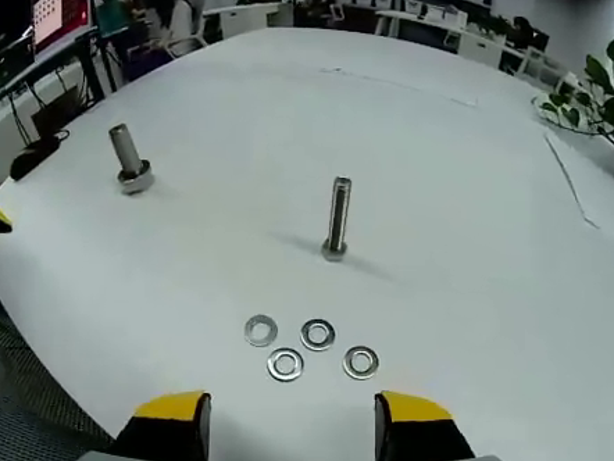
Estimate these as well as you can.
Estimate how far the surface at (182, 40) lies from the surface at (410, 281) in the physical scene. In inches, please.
103.8 in
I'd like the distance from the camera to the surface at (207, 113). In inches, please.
14.5 in
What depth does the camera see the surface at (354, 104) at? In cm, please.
37.6 cm
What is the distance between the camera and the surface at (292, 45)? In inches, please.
26.7 in
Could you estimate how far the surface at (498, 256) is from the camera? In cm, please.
20.1 cm
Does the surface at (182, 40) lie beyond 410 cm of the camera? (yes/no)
no
